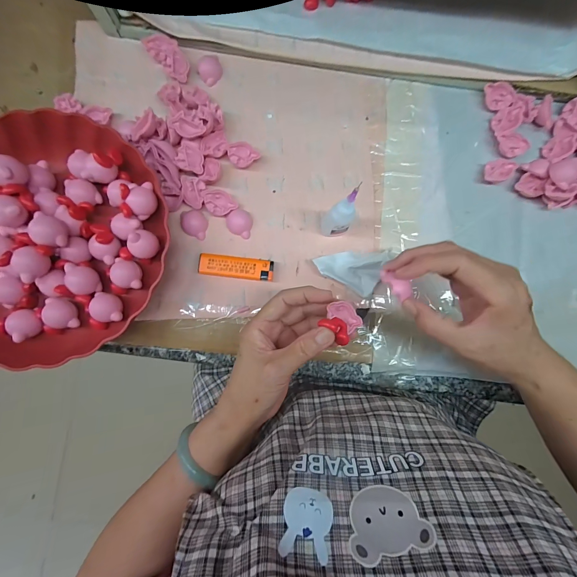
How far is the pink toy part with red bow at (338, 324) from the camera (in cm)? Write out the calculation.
Opposite edges: (326, 306), (353, 333)
Real size ≈ 3.3 cm
Size in the image = √((353 − 326)² + (333 − 306)²) = 38 px
Focal length ≈ 280 px
Distance from the camera = focal length × real size / size in the image = 280 × 3.3 / 38 = 24.3 cm
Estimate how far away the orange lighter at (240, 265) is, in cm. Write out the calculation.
Opposite edges: (198, 263), (273, 271)
Real size ≈ 8.3 cm
Size in the image = √((273 − 198)² + (271 − 263)²) = 75 px
Distance from the camera = focal length × real size / size in the image = 280 × 8.3 / 75 = 31.0 cm
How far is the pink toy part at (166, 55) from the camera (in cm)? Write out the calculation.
Opposite edges: (146, 37), (186, 82)
Real size ≈ 7.0 cm
Size in the image = √((186 − 146)² + (82 − 37)²) = 60 px
Distance from the camera = focal length × real size / size in the image = 280 × 7.0 / 60 = 32.7 cm
